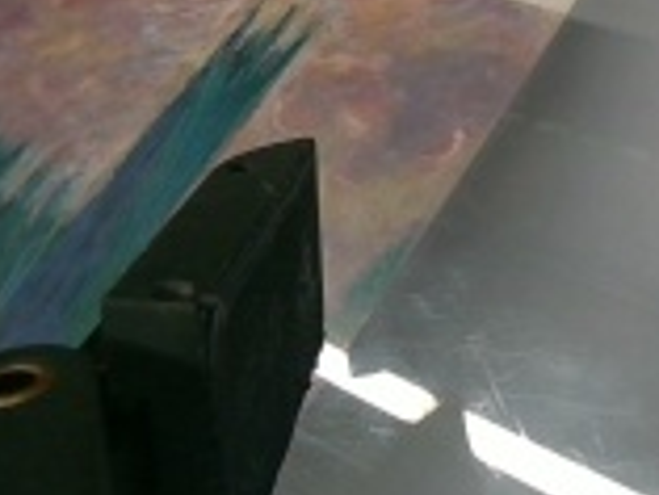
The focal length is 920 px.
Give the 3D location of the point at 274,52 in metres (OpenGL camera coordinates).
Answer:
(-0.009, 0.035, -0.164)

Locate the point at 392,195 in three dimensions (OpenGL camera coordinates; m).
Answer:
(0.010, 0.008, -0.138)

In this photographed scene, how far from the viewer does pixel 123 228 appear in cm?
15.3

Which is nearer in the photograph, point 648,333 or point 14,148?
point 648,333

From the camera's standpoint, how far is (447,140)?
5.51 inches

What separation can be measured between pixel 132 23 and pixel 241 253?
0.116 m

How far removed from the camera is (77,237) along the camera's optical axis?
156mm

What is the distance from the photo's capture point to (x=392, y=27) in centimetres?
15.7

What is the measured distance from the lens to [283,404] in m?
0.088

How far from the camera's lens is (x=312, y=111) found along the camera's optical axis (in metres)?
0.153

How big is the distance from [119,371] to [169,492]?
0.034ft

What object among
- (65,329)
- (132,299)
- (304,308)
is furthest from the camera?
(65,329)

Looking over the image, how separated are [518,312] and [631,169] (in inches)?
1.34

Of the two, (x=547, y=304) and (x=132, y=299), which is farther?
(x=547, y=304)

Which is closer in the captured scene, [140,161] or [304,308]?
[304,308]

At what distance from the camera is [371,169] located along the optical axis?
14.2 centimetres

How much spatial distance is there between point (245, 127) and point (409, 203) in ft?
0.116

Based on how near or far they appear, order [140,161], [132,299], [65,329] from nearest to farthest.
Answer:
[132,299]
[65,329]
[140,161]

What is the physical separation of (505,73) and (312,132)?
33 millimetres

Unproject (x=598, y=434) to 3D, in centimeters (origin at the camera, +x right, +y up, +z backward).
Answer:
(4.4, -3.1, -14.9)

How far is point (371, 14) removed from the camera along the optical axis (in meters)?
0.160

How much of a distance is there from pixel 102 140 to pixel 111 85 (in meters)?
0.013

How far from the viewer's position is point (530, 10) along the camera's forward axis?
0.148 m
